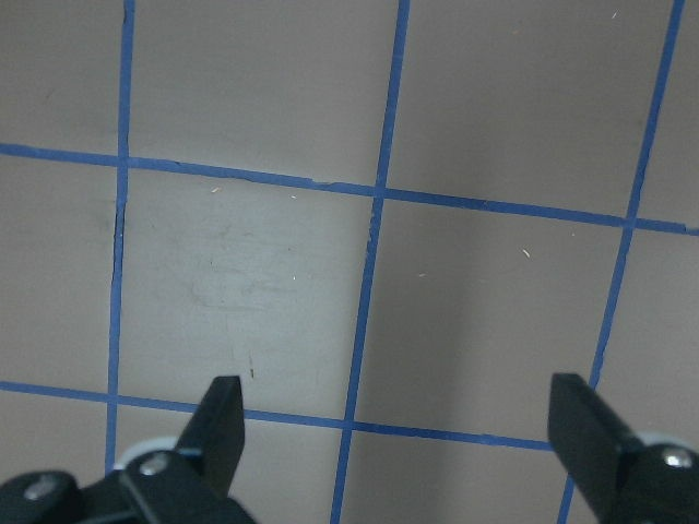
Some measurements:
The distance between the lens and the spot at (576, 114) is 464 mm.
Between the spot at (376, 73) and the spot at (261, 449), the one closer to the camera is the spot at (376, 73).
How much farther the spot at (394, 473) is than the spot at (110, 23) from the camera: 84 mm.
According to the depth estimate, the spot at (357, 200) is 479 mm from the camera.
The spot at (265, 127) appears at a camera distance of 466 mm.
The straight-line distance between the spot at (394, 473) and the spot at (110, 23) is 507 mm.
